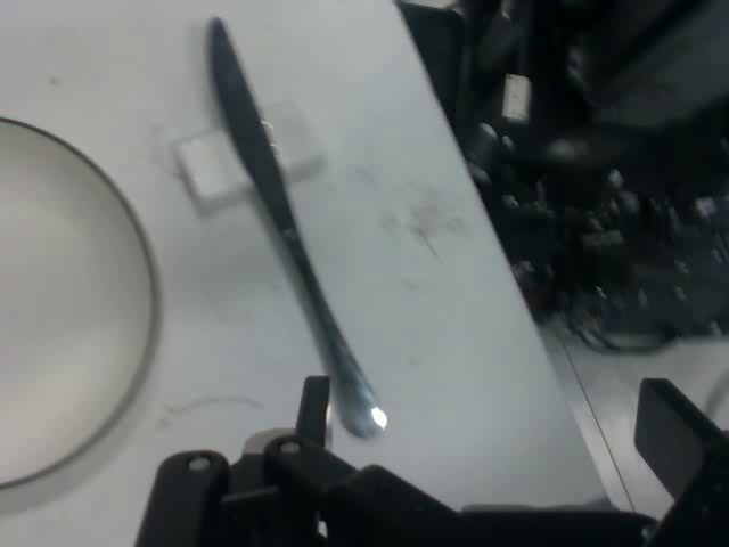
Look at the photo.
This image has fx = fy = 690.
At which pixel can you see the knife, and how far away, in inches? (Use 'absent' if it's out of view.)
<287, 227>, 15.2 in
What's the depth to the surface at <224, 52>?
around 15.2 in
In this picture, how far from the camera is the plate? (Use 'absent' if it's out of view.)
around 14.6 in
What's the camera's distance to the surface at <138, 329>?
around 14.7 in
